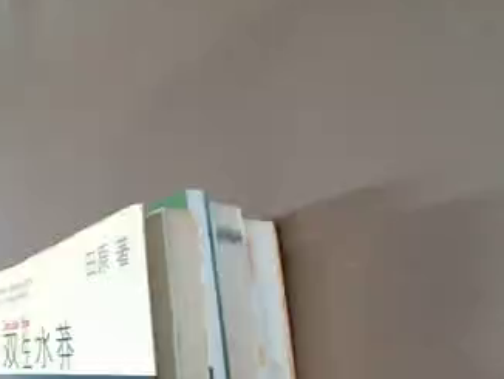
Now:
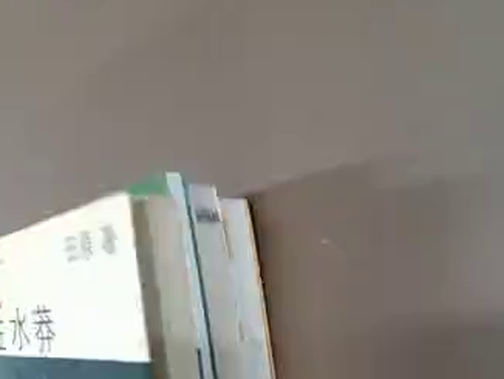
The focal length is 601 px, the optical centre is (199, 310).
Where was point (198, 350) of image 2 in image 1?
[211, 368]
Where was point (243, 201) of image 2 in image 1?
[270, 224]
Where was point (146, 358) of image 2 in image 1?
[152, 372]
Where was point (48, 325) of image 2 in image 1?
[68, 342]
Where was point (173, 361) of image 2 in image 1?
[183, 378]
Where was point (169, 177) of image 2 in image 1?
[189, 193]
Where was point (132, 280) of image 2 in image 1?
[142, 292]
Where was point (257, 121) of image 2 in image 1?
[286, 143]
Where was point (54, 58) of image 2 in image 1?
[101, 91]
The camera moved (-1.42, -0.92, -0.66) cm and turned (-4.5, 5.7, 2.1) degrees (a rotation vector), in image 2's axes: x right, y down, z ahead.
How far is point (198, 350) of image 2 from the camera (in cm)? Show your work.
In image 1: (211, 368)
Lens distortion: small
Without the rotation = (211, 368) rotated by (4.5, -5.7, -2.1) degrees = (152, 321)
Shift in x = 152 - 198 = -46 px
Pixels from centre = 152 - 199 = -47 px
Depth = (focal length * move right - pixels from centre * move ahead) / shift = (601 * (-1.42) - (-47) * (-0.66)) / (-46) = (-853.42 - 31.02) / (-46) = -884.44 / (-46) = 19.2 cm
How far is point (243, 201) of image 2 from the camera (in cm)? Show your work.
In image 1: (270, 224)
Lens distortion: small
Without the rotation = (270, 224) rotated by (4.5, -5.7, -2.1) degrees = (206, 174)
Shift in x = 206 - 243 = -37 px
Pixels from centre = 206 - 199 = 7 px
Depth = (focal length * move right - pixels from centre * move ahead) / shift = (601 * (-1.42) - 7 * (-0.66)) / (-37) = (-853.42 - (-4.62)) / (-37) = -848.8 / (-37) = 22.9 cm
